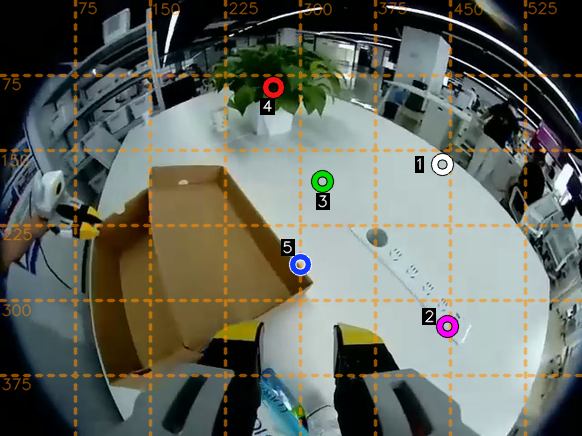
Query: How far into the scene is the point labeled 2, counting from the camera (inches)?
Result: ~8.5 inches.
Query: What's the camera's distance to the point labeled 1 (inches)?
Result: ~19.7 inches.
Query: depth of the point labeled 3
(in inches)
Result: ~15.9 inches.
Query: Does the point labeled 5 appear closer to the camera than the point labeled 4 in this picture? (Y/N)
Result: Y.
